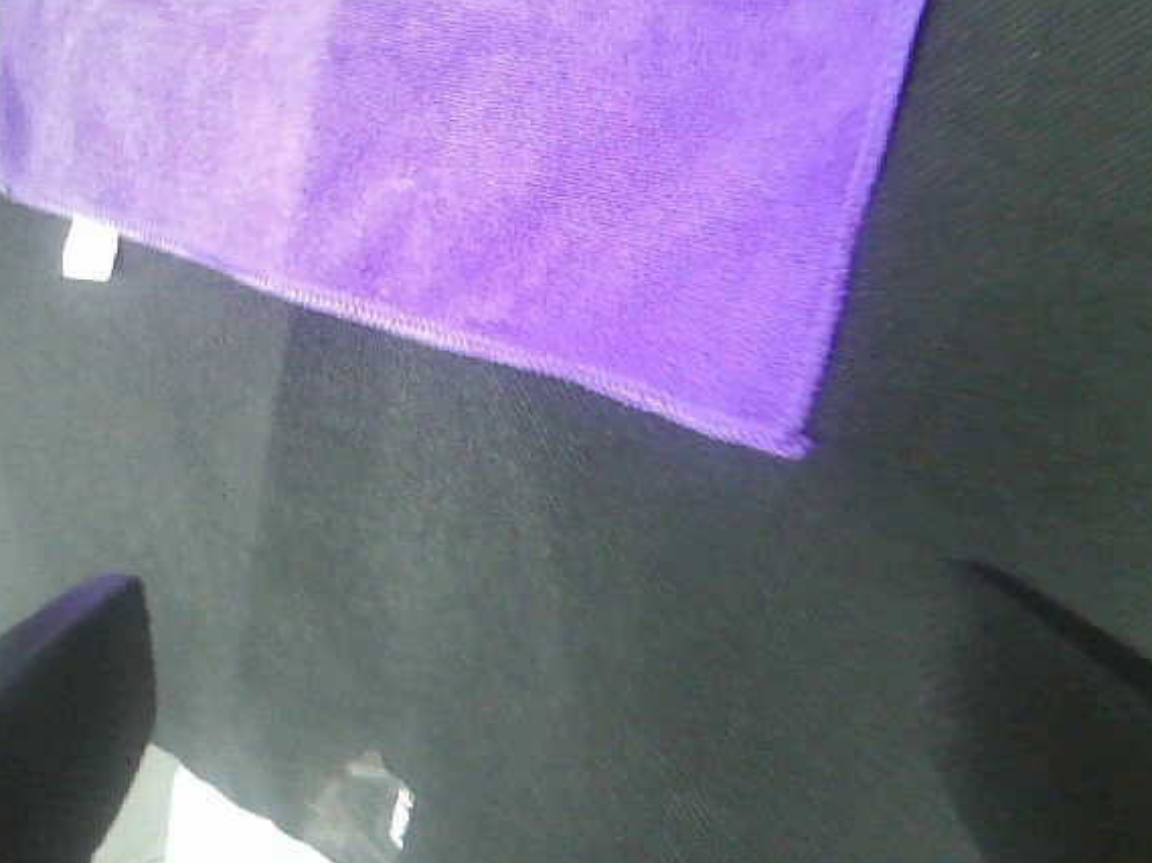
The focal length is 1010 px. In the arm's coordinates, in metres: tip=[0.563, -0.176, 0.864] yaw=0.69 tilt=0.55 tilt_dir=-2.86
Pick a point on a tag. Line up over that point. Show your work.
Tag: at (88, 248)
Where the gripper would land: (794, 446)
Offset right in the image ≈ -0.249 m
Offset up in the image ≈ 0.039 m
Image right, in the arm's axes = (cos(yaw), sin(yaw)) = (cos(0.69), sin(0.69)) = (0.771, 0.637)
Image up, in the arm's axes = (-sin(yaw), cos(yaw)) = (-0.637, 0.771)
Move = offset right × image right + offset up × image up = -0.249 × (0.771, 0.637) + 0.039 × (-0.637, 0.771) = (-0.217, -0.129) m
Goal = tip + move = (0.563, -0.176) + (-0.217, -0.129) = (0.346, -0.305) m
Distance to move = √((-0.217)² + (-0.129)²) = 0.252 m
Lined up before the move (within 0.02 m)? 0.252 ≥ 0.02, so no
